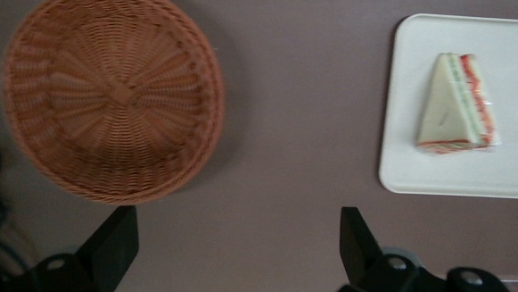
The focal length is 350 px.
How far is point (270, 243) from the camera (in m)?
0.542
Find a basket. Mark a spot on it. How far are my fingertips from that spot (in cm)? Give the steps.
Where the fingertips would meet: at (241, 211), depth: about 16.3 cm
Basket: at (113, 96), depth: about 48.8 cm
Forward = object depth - fingertip depth = 48.8 - 16.3 = 32.5 cm
Right of the fingertips: about -20.5 cm
Down from the fingertips: about -5.8 cm
Total distance = sqrt(forward^2 + right^2 + down^2) = sqrt(32.5^2 + (-20.5)^2 + (-5.8)^2) = 38.9 cm
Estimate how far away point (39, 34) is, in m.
0.445
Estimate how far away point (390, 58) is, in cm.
49.5
